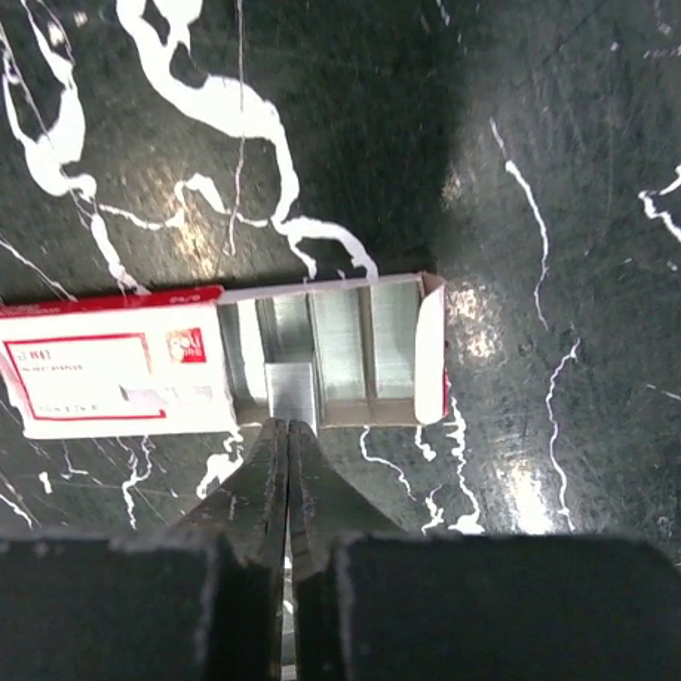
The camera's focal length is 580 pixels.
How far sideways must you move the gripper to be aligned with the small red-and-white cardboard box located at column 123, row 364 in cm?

Left: 4.5 cm.

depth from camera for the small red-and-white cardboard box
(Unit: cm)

15.7 cm.

